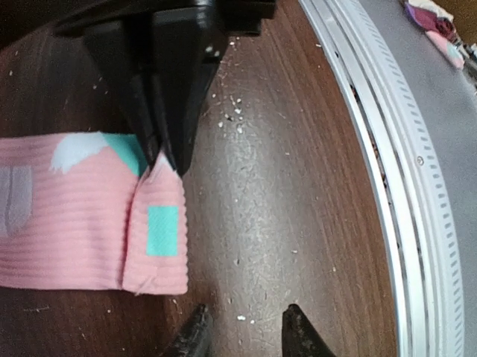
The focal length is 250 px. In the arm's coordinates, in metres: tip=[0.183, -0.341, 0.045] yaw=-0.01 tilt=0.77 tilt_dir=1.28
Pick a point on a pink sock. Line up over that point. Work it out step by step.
Pink sock: pixel (90, 224)
Going straight down, the gripper lands at: (229, 302)
Error right in the image: about -0.073 m
Error up in the image: about 0.036 m
Image right, in the arm's axes = (cos(yaw), sin(yaw)) = (cos(-0.01), sin(-0.01)) = (1.000, -0.010)
Image up, in the arm's axes = (-sin(yaw), cos(yaw)) = (0.010, 1.000)
Move = error right * image right + error up * image up = -0.073 * (1.000, -0.010) + 0.036 * (0.010, 1.000) = (-0.073, 0.037) m
Goal = tip + move = (0.183, -0.341) + (-0.073, 0.037) = (0.110, -0.304) m
Distance to move = sqrt((-0.073)^2 + 0.037^2) = 0.082 m
Already lined up (within 0.02 m)? 0.082 >= 0.02, so no
